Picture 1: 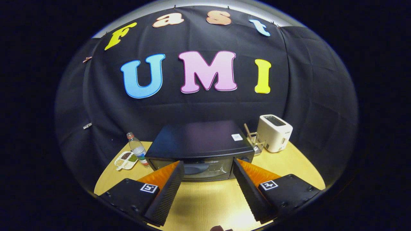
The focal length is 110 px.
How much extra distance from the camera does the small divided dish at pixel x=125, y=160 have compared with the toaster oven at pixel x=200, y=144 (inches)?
approximately 3.6 inches

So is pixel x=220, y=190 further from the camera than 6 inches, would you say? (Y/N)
Y

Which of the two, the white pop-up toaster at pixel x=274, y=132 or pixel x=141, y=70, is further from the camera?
pixel x=141, y=70

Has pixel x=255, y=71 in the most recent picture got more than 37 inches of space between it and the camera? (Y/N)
N

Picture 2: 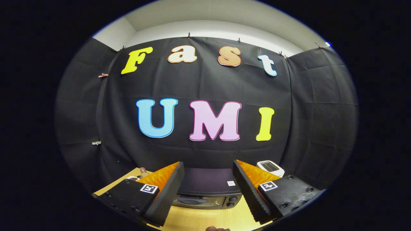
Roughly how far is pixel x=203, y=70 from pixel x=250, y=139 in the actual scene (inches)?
approximately 26.2 inches

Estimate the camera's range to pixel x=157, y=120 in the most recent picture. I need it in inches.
approximately 26.9 inches

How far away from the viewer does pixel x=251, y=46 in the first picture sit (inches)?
approximately 20.6 inches

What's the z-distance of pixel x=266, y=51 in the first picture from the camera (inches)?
approximately 21.3 inches

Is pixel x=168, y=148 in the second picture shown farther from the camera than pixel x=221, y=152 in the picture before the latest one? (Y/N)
Y

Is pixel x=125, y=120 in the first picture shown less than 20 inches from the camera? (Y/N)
N

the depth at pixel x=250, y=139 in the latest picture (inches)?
approximately 28.6 inches

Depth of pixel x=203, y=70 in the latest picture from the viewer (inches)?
approximately 26.9 inches

